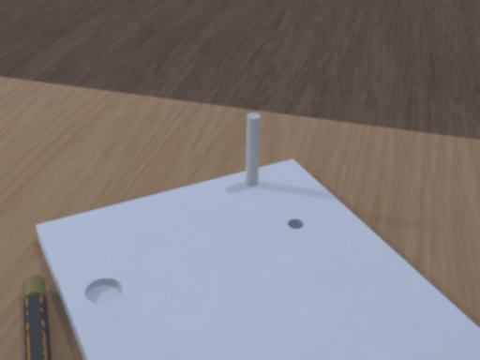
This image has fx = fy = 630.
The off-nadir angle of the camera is 57°.
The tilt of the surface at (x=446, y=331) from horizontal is 0°.
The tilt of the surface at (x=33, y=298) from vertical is 89°.
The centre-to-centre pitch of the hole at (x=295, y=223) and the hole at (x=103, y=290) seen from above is 4 inches.
